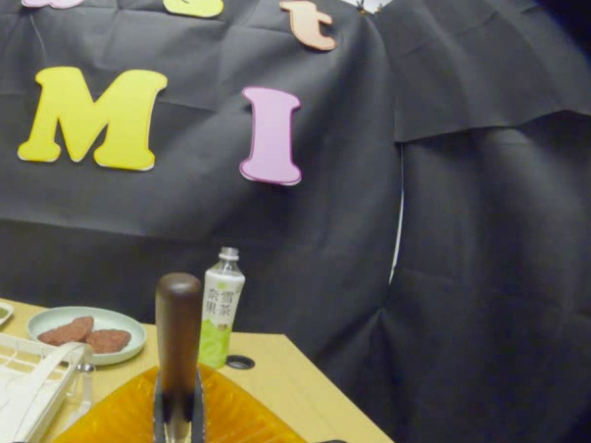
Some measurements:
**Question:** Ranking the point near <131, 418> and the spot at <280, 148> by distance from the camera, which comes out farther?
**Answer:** Probably the spot at <280, 148>.

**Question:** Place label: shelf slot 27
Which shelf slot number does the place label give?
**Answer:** The label gives shelf slot 27.

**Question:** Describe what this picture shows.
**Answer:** A table against a black cloth backdrop with colourful letters holds a plate of brown patties, a bottle and a white rack, with a dark handle and an orange piece in the foreground.

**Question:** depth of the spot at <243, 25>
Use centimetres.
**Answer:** Around 82.2 cm.

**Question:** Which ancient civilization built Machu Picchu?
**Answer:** The Inca

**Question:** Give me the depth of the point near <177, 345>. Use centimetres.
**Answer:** 8.6 cm.

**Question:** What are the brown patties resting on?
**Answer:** The brown patties are on a pale green plate.

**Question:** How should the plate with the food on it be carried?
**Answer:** Keep it level, holding the rim

